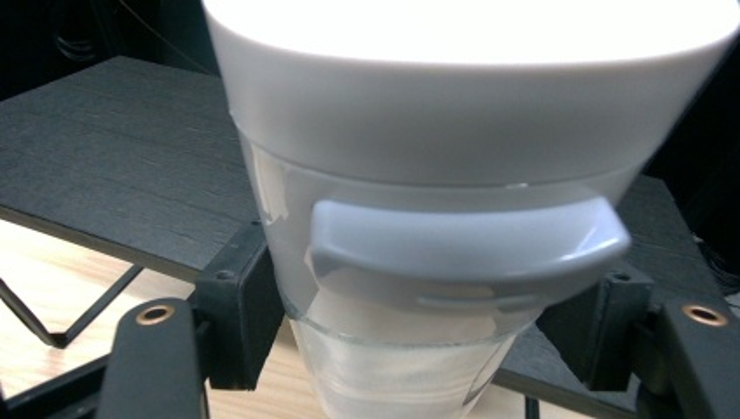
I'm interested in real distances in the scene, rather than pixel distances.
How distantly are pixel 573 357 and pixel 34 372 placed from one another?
0.416m

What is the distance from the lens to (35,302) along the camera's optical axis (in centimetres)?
36.0

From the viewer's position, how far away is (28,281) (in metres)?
0.376

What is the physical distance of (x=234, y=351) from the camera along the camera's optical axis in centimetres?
7.2

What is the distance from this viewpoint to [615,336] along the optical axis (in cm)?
7.2

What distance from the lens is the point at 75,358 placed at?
0.323 m

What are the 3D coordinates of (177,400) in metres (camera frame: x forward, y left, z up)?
(0.048, 0.025, -0.025)

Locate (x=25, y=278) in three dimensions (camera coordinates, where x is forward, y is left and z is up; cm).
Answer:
(37.9, 34.6, -7.0)

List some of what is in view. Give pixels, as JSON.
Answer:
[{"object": "shelf", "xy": [114, 164]}, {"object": "container", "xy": [437, 131]}]

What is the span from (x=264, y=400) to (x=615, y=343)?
12.02 inches

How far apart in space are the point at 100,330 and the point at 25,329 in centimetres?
6.9

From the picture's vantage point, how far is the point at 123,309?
35.9 centimetres

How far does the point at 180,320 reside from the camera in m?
0.063

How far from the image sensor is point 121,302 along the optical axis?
0.364 m
